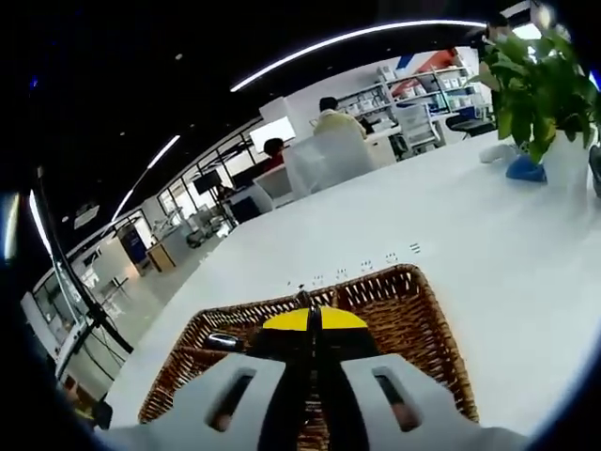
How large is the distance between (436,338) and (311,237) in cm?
39.0

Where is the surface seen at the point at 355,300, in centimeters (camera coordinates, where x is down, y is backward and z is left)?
(9.8, -22.4, -5.3)

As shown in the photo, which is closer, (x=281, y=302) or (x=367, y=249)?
(x=281, y=302)

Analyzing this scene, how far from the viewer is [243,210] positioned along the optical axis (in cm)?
381.1

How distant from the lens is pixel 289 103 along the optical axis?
14.065 ft

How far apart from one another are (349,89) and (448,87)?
2.394 meters

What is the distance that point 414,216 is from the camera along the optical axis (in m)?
0.372

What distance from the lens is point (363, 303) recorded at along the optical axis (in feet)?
0.738

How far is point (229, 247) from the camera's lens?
2.336ft

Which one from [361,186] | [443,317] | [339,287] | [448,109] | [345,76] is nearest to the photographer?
[443,317]

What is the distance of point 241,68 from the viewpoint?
8.017 feet

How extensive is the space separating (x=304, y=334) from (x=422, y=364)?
0.136 meters

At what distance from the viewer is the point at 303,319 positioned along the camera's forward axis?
0.097 m

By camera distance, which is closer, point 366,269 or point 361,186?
point 366,269

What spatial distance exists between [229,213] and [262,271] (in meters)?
3.785

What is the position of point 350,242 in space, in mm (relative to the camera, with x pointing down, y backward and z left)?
(47, -394, -78)

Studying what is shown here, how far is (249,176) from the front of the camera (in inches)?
165.98

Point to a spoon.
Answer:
(303,299)
